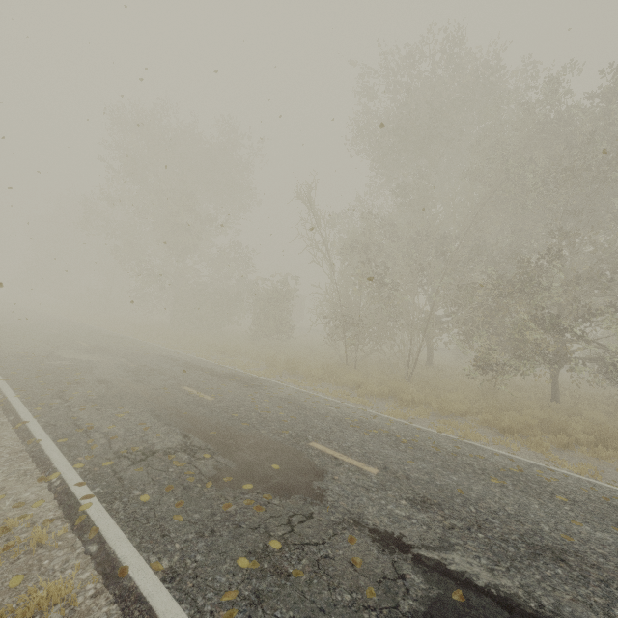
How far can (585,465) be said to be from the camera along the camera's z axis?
741 cm

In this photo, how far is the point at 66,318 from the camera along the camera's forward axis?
2770 centimetres

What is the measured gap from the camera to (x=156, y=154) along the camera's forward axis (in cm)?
2267

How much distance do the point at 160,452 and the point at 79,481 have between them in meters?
1.20

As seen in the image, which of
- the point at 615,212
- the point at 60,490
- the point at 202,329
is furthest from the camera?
the point at 202,329

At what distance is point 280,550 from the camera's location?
11.6ft

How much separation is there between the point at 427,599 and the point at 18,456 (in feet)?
21.2

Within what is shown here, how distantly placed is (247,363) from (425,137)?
1408 centimetres

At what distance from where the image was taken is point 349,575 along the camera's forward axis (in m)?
3.29

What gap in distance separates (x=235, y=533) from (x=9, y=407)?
22.1 ft

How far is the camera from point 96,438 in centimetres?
580

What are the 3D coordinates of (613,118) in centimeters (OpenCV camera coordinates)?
(1044, -653, 1059)

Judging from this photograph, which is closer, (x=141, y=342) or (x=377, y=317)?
(x=377, y=317)

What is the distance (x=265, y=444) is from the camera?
6133mm

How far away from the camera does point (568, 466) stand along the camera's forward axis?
7.08 m

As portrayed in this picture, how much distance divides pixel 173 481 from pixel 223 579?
6.42 feet

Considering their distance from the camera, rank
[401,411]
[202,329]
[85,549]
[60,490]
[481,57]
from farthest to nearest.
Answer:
[202,329] > [481,57] > [401,411] > [60,490] > [85,549]

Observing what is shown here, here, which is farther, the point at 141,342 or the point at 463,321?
the point at 141,342

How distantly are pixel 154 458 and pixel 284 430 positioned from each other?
8.80ft

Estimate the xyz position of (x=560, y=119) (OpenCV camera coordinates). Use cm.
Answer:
(923, -697, 1134)
